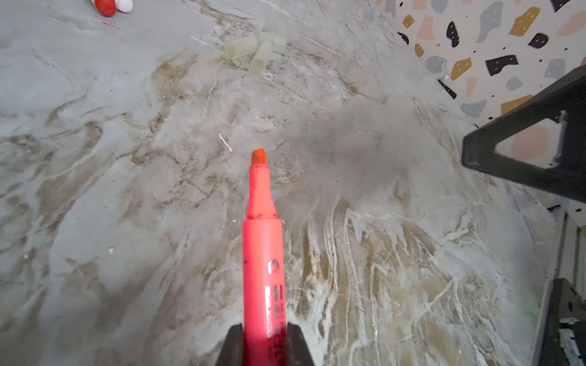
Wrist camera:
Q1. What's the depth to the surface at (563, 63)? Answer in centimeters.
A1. Somewhere near 47.9 centimeters.

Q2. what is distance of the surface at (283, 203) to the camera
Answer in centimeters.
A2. Roughly 21.0 centimeters.

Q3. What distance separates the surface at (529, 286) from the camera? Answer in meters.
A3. The camera is 0.340 meters from the surface at (529, 286).

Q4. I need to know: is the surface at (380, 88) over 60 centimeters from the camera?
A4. no

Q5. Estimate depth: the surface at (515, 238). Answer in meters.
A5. Looks like 0.381 meters.

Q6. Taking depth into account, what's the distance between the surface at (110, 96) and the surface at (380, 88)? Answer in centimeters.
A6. ~34.4 centimeters

